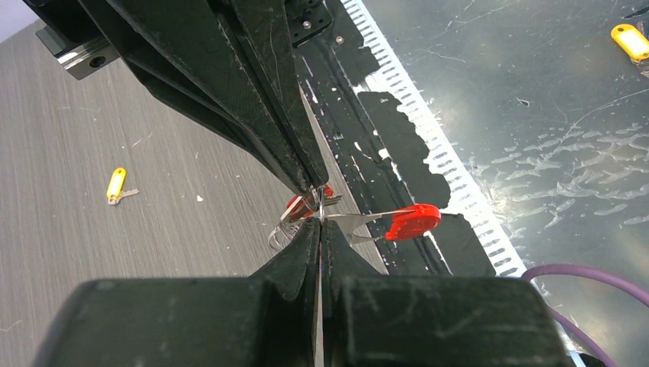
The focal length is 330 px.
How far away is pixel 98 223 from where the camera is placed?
0.487 meters

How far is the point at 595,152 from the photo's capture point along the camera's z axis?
340 millimetres

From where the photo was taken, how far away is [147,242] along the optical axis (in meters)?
0.457

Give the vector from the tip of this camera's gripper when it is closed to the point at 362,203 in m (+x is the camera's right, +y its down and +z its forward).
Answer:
(0.048, 0.004, 0.243)

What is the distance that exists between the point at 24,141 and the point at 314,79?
0.529 meters

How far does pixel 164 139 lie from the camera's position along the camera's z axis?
493 mm

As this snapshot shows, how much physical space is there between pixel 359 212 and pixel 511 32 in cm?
28.4

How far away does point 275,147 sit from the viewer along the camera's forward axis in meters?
0.112

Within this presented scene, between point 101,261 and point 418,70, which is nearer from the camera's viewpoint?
point 418,70

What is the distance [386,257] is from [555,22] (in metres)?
0.339

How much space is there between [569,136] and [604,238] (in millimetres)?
109

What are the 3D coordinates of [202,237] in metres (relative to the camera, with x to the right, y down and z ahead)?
(-0.161, 0.069, 0.437)

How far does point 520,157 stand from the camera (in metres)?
0.358

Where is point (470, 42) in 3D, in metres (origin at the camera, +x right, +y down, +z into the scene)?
(0.180, -0.177, 0.405)

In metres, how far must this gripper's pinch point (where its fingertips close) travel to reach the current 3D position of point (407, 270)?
0.244

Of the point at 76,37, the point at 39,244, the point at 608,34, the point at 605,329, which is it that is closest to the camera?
the point at 76,37

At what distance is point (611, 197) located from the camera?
0.327 metres

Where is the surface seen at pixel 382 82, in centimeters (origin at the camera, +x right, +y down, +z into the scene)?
(7.4, -13.1, 42.2)

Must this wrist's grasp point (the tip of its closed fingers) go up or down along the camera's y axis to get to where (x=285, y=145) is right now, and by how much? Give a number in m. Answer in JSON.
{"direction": "up", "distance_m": 0.032}

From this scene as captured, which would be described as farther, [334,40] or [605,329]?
[334,40]

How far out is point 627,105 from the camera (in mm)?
343

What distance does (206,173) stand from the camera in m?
0.459

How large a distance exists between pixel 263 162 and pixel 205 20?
0.206 ft

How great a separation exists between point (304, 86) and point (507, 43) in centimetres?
25.6

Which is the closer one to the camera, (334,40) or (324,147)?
(324,147)

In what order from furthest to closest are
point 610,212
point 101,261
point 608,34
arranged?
point 101,261 → point 608,34 → point 610,212

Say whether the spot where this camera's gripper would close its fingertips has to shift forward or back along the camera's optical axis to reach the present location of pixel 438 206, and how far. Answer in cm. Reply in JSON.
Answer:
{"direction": "forward", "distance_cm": 21.8}
